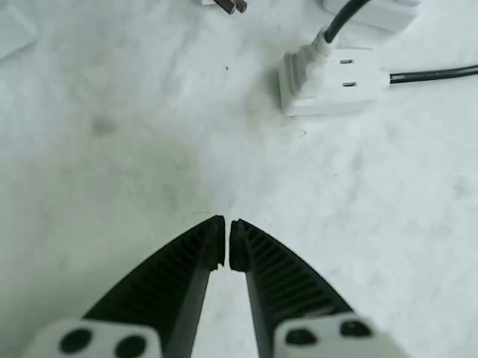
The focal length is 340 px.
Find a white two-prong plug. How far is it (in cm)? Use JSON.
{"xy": [312, 71], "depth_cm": 15.2}
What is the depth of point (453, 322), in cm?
17.0
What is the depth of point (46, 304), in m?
0.175
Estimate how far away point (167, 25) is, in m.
0.188
